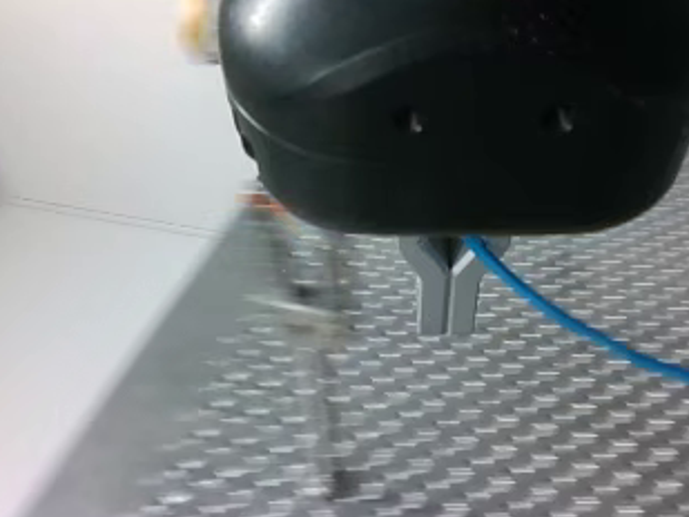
| depth of the spot at x=7, y=357 | 136 centimetres |
| deeper of the spot at x=462, y=52 and the spot at x=592, y=426 | the spot at x=592, y=426 |
| range to the spot at x=484, y=304 | 43 centimetres |
| Distance (the spot at x=592, y=426, the spot at x=580, y=203) | 30 centimetres |
| viewer distance to the spot at x=322, y=261 | 25 centimetres |
| estimated depth of the spot at x=103, y=464 | 34 centimetres |
| estimated 3D distance, the spot at x=484, y=304 to the spot at x=7, y=357 | 119 centimetres |
